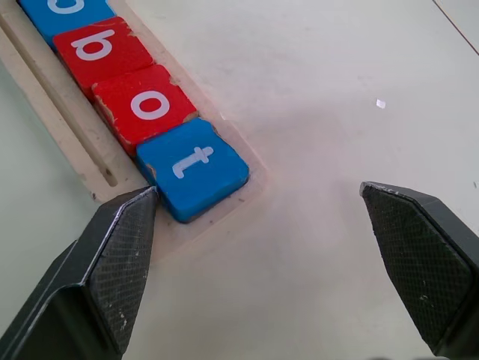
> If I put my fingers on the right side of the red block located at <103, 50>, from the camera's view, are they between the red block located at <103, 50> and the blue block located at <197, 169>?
yes
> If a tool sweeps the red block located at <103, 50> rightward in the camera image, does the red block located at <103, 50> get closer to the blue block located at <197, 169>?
yes
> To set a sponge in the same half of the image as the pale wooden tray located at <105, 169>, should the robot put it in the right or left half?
left
